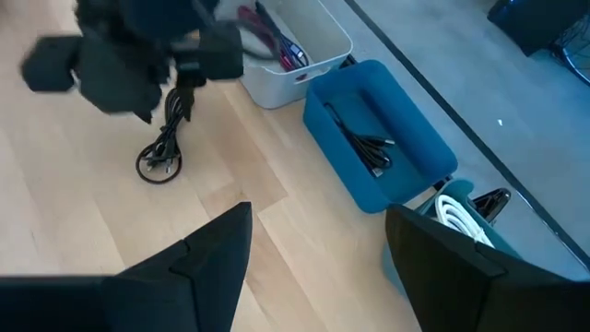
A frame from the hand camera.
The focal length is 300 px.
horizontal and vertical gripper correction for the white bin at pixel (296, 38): Left by 0.6 centimeters; up by 7.7 centimeters.
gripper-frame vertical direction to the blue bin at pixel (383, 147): Down.
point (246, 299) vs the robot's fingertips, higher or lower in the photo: Lower.
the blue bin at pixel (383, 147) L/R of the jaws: Right.
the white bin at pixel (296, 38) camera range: 48.1 centimeters.
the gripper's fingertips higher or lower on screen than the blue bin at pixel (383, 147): Lower.
